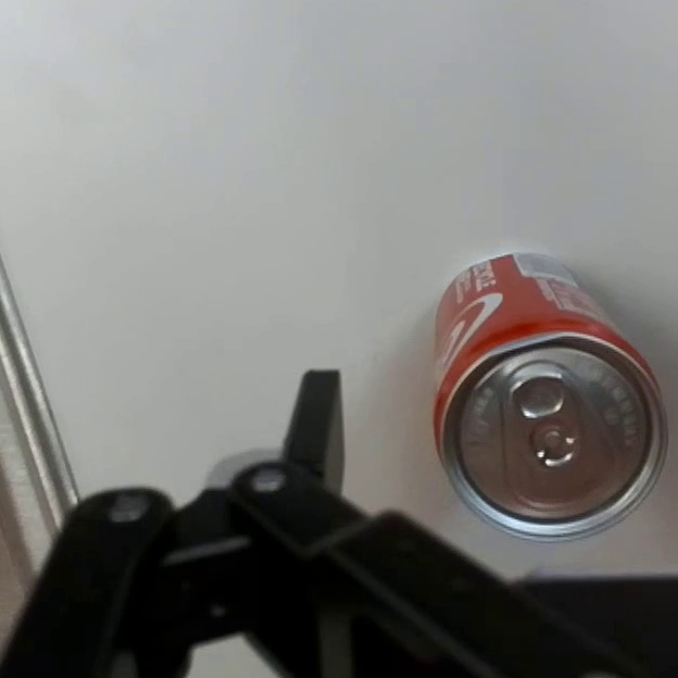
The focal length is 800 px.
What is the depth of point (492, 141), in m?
0.280
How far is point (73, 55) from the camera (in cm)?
27.8
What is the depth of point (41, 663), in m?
0.083
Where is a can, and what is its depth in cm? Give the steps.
Pixel: (551, 405)
Opposite edges: (436, 395), (661, 395)
Apparent span = 661 - 436 = 225 px
Real span ≈ 5.4 cm
Depth = focal length * real span / apparent span = 800 * 5.4 / 225 = 19.2 cm
